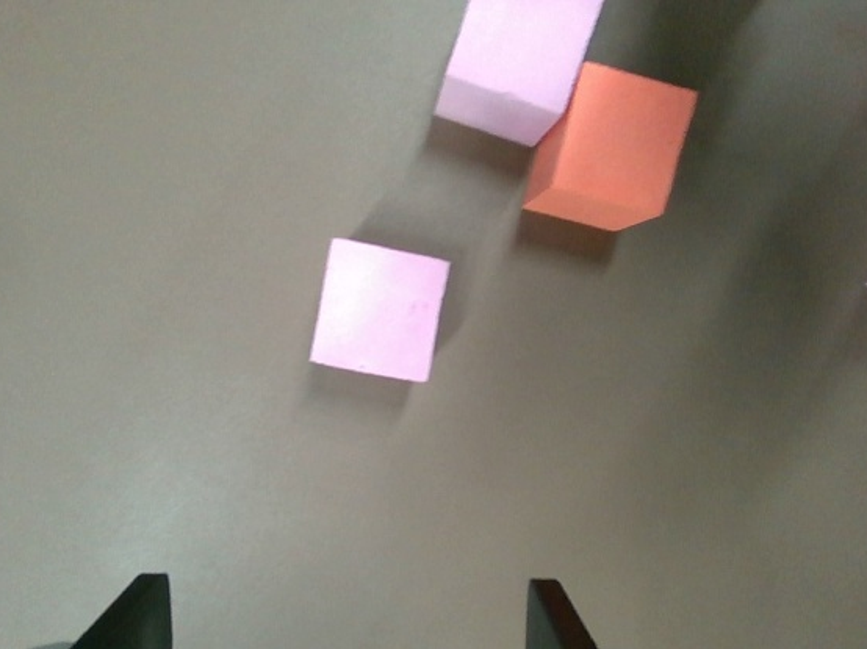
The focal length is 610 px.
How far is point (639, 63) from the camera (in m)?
0.352
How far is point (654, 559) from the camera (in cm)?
38.9
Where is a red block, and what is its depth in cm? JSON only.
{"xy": [604, 164], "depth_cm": 30.1}
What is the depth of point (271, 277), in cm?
36.3
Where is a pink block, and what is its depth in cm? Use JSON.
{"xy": [381, 296], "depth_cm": 30.5}
